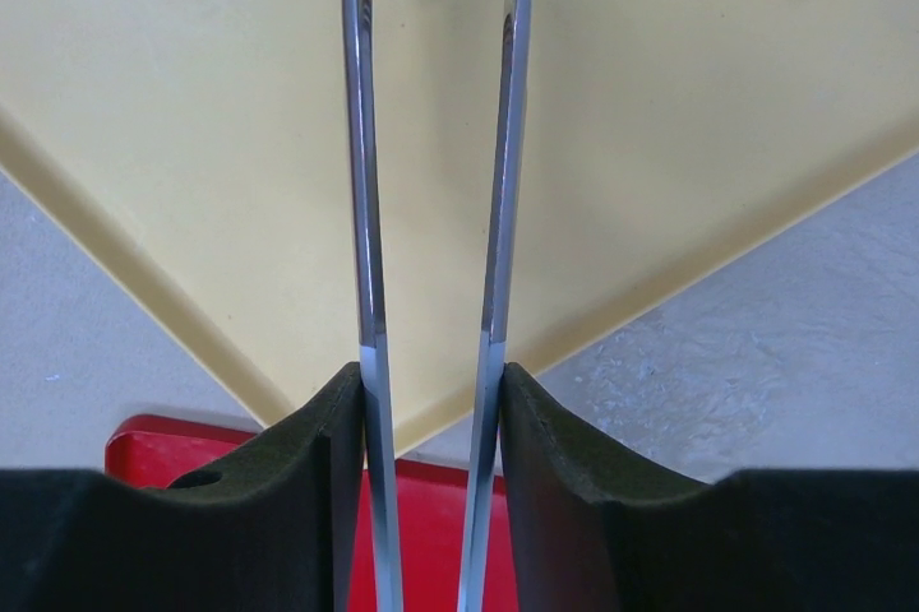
1. Side offset from my fingertips to the yellow tray located at [724, 109]?
9.9cm to the right
2. What is the projected distance from the fingertips to the yellow tray located at [724, 109] along the approach direction?
9.1cm
